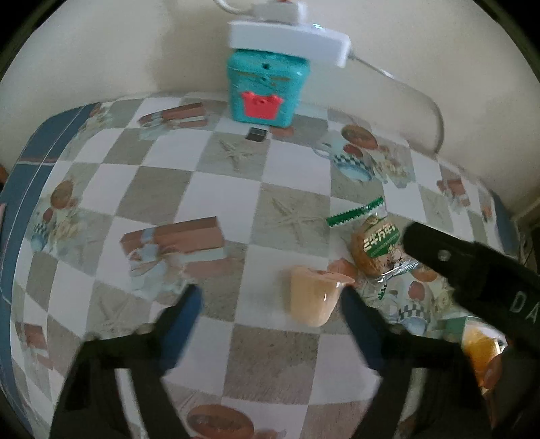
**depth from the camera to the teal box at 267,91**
170 mm

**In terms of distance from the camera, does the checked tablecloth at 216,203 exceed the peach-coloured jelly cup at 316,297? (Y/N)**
Y

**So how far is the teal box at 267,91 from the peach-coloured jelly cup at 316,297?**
188 mm

